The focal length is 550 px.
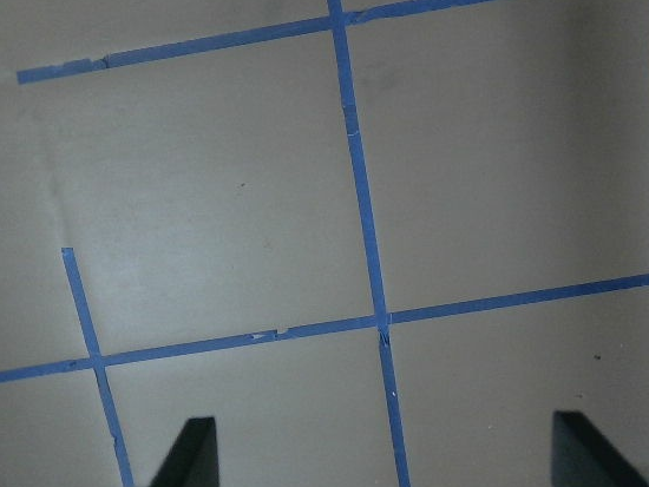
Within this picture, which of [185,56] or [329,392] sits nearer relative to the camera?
[185,56]

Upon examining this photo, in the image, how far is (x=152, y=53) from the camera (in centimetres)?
41.8

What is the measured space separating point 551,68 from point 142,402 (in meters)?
0.436

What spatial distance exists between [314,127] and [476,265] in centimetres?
17.2

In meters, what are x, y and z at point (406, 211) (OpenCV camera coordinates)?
(0.066, -0.026, 0.439)

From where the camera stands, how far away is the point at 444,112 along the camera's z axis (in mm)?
419

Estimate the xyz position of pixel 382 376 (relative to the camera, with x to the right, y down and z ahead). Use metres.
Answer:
(0.050, 0.115, 0.474)

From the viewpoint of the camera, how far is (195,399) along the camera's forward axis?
0.486m

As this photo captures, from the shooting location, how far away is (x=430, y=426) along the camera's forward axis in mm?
483

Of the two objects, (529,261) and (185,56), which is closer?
(185,56)

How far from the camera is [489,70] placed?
410 millimetres

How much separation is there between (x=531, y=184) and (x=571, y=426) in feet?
1.071

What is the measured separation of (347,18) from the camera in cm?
40.6

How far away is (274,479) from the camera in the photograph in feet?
1.648

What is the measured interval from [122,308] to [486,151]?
0.326 m

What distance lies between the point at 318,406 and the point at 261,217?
17.3 cm

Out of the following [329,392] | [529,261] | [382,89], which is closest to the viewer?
[382,89]

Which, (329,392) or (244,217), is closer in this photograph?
(244,217)

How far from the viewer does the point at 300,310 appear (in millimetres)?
463

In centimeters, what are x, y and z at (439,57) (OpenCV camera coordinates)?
(8.7, -14.1, 40.9)

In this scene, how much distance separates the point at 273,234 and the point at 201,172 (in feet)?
0.246

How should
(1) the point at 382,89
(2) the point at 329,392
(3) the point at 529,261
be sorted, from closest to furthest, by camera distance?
(1) the point at 382,89 < (3) the point at 529,261 < (2) the point at 329,392

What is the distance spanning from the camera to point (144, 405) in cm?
48.9
